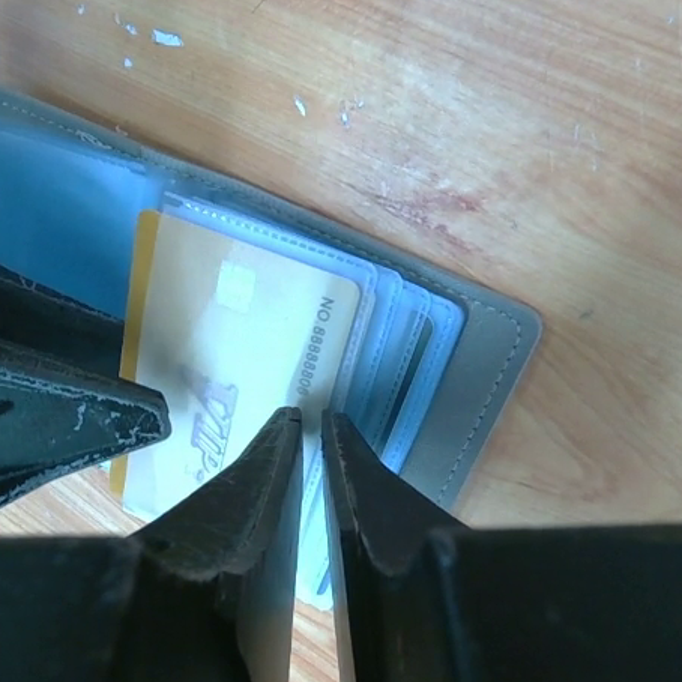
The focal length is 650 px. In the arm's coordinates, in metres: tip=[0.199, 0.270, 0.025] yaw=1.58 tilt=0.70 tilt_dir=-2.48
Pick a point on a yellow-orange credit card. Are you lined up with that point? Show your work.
Yellow-orange credit card: pixel (239, 316)
Going straight down, the gripper lands at: (323, 403)
Offset right in the image ≈ -0.013 m
Offset up in the image ≈ 0.026 m
Image right, in the arm's axes = (cos(yaw), sin(yaw)) = (cos(1.58), sin(1.58)) = (-0.009, 1.000)
Image up, in the arm's axes = (-sin(yaw), cos(yaw)) = (-1.000, -0.009)
Move = offset right · image right + offset up · image up = -0.013 · (-0.009, 1.000) + 0.026 · (-1.000, -0.009) = (-0.026, -0.013) m
Target = tip + move = (0.199, 0.270) + (-0.026, -0.013) = (0.173, 0.257) m
Distance to move = √((-0.026)² + (-0.013)²) = 0.029 m
Lined up (within 0.02 m)? 0.029 ≥ 0.02, so no
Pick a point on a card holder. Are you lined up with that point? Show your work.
Card holder: pixel (443, 434)
Going straight down, the gripper lands at: (323, 403)
Offset right in the image ≈ 0.032 m
Offset up in the image ≈ 0.000 m
Image right, in the arm's axes = (cos(yaw), sin(yaw)) = (cos(1.58), sin(1.58)) = (-0.009, 1.000)
Image up, in the arm's axes = (-sin(yaw), cos(yaw)) = (-1.000, -0.009)
Move = offset right · image right + offset up · image up = 0.032 · (-0.009, 1.000) + 0.000 · (-1.000, -0.009) = (0.000, 0.032) m
Target = tip + move = (0.199, 0.270) + (0.000, 0.032) = (0.199, 0.302) m
Distance to move = √(0.000² + 0.032²) = 0.032 m
Lined up (within 0.02 m)? 0.032 ≥ 0.02, so no
